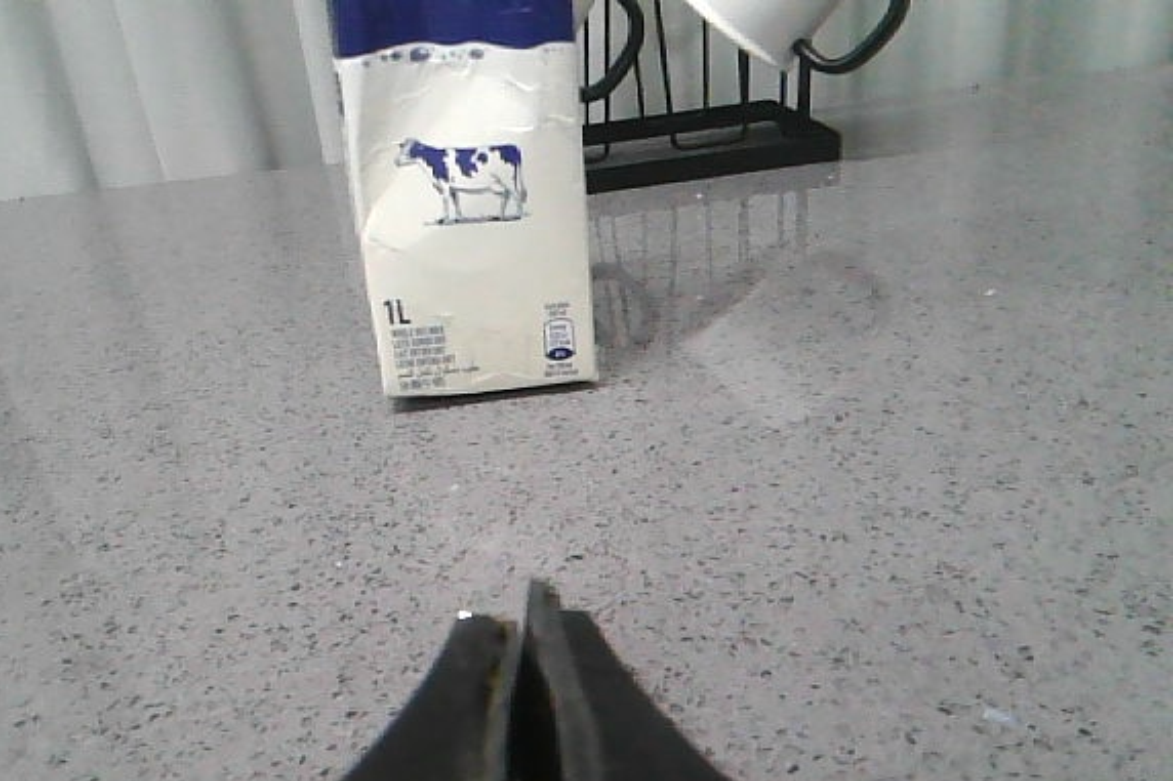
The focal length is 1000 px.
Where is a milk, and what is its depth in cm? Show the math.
Location: (466, 226)
Edges: (352, 201), (585, 189)
Apparent size = √((585 - 352)² + (201 - 189)²) = 233 px
Actual size ≈ 7.2 cm
Depth = focal length · actual size / apparent size = 1000 · 7.2 / 233 = 30.9 cm
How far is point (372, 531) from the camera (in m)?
0.278
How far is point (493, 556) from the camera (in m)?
0.260
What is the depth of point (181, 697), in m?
0.225
